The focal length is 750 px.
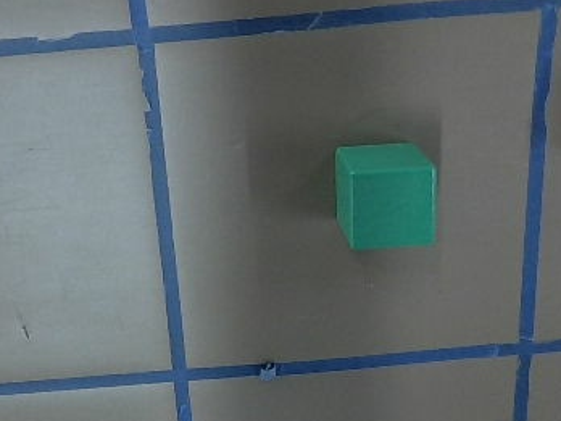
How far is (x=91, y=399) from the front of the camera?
52.8cm

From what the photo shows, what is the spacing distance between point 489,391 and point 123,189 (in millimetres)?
297

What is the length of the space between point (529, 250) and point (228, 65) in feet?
0.775

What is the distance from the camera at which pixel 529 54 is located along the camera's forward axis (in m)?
0.468

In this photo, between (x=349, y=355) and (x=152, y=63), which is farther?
(x=349, y=355)

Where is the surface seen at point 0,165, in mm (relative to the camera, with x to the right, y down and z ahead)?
(-177, -28, 457)

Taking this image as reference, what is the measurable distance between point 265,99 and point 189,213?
0.293 feet

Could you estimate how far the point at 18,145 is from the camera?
45.4 cm

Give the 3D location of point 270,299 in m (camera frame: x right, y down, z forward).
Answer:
(-0.007, 0.060, 0.512)

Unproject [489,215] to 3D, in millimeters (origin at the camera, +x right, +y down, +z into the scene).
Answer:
(135, 3, 505)

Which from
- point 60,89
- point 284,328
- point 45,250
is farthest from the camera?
point 284,328

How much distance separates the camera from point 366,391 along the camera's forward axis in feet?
1.793

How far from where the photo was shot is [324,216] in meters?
0.493

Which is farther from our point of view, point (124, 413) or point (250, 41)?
point (124, 413)

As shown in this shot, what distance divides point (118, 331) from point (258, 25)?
227 mm

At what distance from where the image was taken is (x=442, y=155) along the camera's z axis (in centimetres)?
48.6

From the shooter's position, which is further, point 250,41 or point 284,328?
point 284,328

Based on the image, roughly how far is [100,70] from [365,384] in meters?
0.286

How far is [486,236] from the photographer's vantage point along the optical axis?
51.0cm

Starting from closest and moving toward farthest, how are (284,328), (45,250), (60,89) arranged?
1. (60,89)
2. (45,250)
3. (284,328)

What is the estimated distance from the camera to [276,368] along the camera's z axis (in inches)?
20.96

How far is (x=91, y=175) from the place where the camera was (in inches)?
18.34

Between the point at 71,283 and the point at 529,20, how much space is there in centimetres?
33.2
